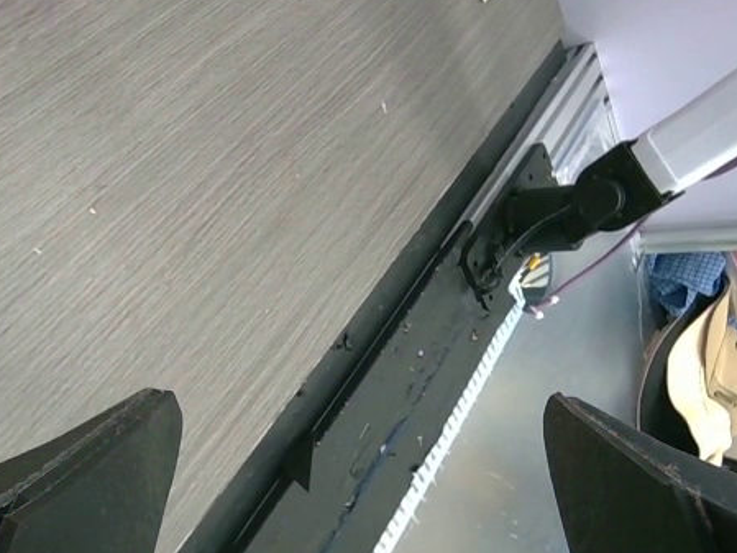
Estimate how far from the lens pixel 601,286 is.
82.4 centimeters
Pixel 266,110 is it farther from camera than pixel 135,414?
yes
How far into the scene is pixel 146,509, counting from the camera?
12.4 centimeters
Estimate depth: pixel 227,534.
40.0 centimeters
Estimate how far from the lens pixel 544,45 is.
71.1 centimeters
